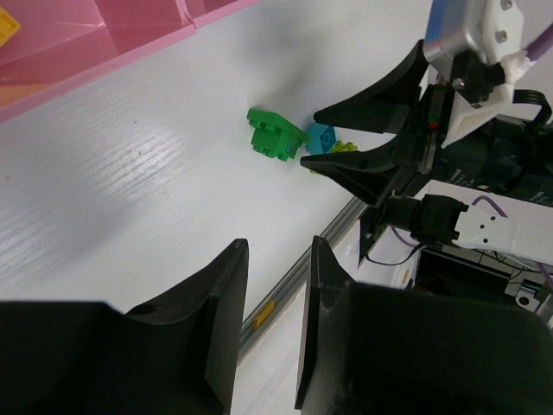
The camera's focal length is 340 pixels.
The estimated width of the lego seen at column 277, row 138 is 5.0 cm.
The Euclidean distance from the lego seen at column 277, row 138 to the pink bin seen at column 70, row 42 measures 16.7 cm.
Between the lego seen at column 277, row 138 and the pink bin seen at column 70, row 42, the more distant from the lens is the lego.
